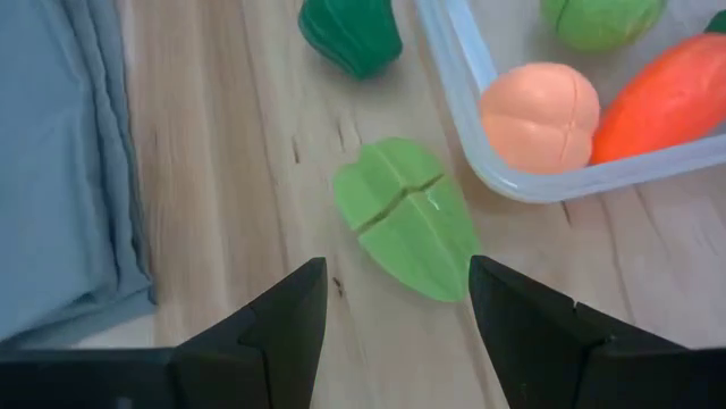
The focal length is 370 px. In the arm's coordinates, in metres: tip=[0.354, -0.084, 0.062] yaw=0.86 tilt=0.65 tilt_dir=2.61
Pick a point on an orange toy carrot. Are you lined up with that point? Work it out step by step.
Orange toy carrot: pixel (666, 111)
Spot straight below the gripper: (405, 281)
Gap right in the image: about 0.108 m
Gap up in the image: about 0.065 m
Image right, in the arm's axes = (cos(yaw), sin(yaw)) = (cos(0.86), sin(0.86)) = (0.652, 0.758)
Image up, in the arm's axes = (-sin(yaw), cos(yaw)) = (-0.758, 0.652)
Move = gap right * image right + gap up * image up = 0.108 * (0.652, 0.758) + 0.065 * (-0.758, 0.652) = (0.021, 0.124) m
Target = tip + move = (0.354, -0.084) + (0.021, 0.124) = (0.375, 0.040) m
Distance to move = sqrt(0.021^2 + 0.124^2) = 0.126 m
Lined up (within 0.02 m)? 0.126 >= 0.02, so no
